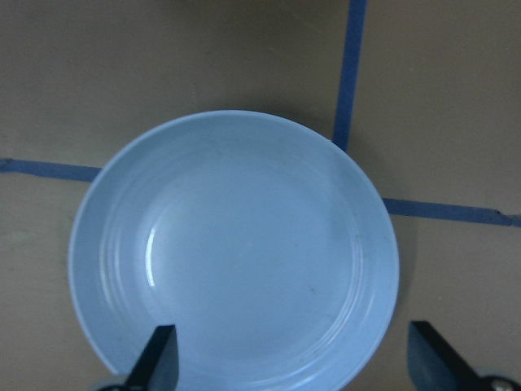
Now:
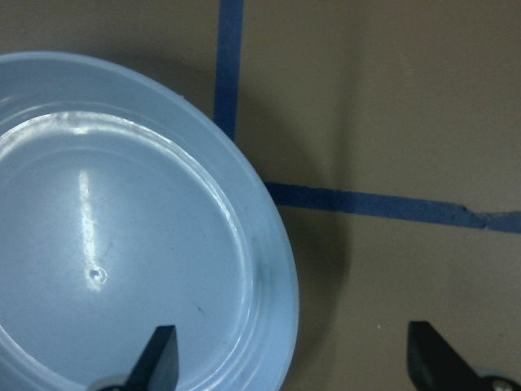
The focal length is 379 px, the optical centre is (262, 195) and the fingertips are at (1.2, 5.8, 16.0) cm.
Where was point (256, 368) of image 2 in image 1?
[355, 331]
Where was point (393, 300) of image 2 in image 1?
[449, 279]
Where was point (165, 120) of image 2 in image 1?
[303, 155]
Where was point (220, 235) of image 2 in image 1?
[333, 235]
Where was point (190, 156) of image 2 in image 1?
[317, 180]
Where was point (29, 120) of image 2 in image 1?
[197, 155]
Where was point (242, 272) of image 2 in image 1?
[347, 261]
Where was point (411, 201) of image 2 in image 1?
[463, 208]
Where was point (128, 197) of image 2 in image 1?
[266, 207]
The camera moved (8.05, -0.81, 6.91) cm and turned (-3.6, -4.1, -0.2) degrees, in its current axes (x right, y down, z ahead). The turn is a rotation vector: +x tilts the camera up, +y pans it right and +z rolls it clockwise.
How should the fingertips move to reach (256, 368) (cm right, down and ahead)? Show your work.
In image 1: (355, 331)
Lens distortion: small
With the camera's turn undone = (355, 331) rotated by (3.6, 4.1, 0.2) degrees = (382, 307)
Disparity in x = 382 - 256 = 126 px
Pixels from centre = 382 - 262 = 120 px
Depth = (focal length × move right - pixels from centre × move ahead) / disparity = (379 × 8.05 - 120 × 6.91) / 126 = (3050.95 - 829.2) / 126 = 2221.75 / 126 = 17.6 cm
Right of the camera = (x - centre x) × depth / focal length = (256 - 262) × 17.6 / 379 = -0.3 cm
Down from the camera = (y - centre y) × depth / focal length = (368 - 195) × 17.6 / 379 = 8.0 cm
Offset = (right, down, depth) - fingertips = (-0.3, 8.0, 17.6) - (1.2, 5.8, 16.0) = (-1.5, 2.2, 1.6) cm
Between the fingers? no
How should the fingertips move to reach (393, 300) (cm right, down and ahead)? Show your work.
In image 1: (449, 279)
Lens distortion: small
With the camera's turn undone = (449, 279) rotated by (3.6, 4.1, 0.2) degrees = (481, 258)
Disparity in x = 481 - 393 = 88 px
Pixels from centre = 481 - 262 = 219 px
Depth = (focal length × move right - pixels from centre × move ahead) / disparity = (379 × 8.05 - 219 × 6.91) / 88 = (3050.95 - 1513.29) / 88 = 1537.66 / 88 = 17.5 cm
Right of the camera = (x - centre x) × depth / focal length = (393 - 262) × 17.5 / 379 = 6.0 cm
Down from the camera = (y - centre y) × depth / focal length = (300 - 195) × 17.5 / 379 = 4.8 cm
Offset = (right, down, depth) - fingertips = (6.0, 4.8, 17.5) - (1.2, 5.8, 16.0) = (4.8, -1.0, 1.5) cm
Between the fingers? no
